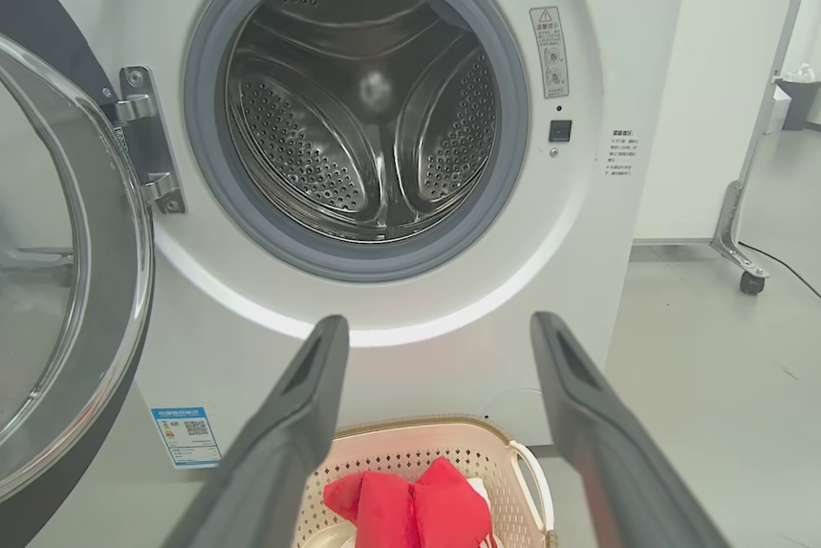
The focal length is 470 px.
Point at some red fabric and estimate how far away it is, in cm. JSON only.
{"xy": [420, 520], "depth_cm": 44.8}
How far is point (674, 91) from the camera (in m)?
1.03
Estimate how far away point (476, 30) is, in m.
0.40
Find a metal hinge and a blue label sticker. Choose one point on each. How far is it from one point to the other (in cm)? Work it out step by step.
Metal hinge: pixel (140, 121), depth ≈ 42.7 cm
Blue label sticker: pixel (183, 423), depth ≈ 58.3 cm
Gap across the image ≈ 33.2 cm
Depth gap = 58.3 - 42.7 = 15.6 cm
Distance = √(gap across the image² + depth gap²) = √(33.2² + 15.6²) = 36.7 cm
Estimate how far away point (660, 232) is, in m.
1.23
